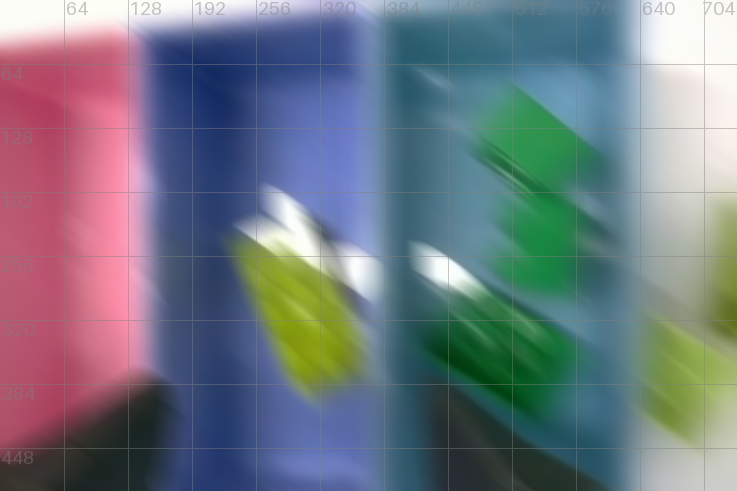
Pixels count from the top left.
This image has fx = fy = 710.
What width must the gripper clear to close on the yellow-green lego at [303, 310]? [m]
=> 0.033
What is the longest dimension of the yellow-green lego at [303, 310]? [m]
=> 0.067
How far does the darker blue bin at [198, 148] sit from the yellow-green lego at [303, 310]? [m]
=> 0.073
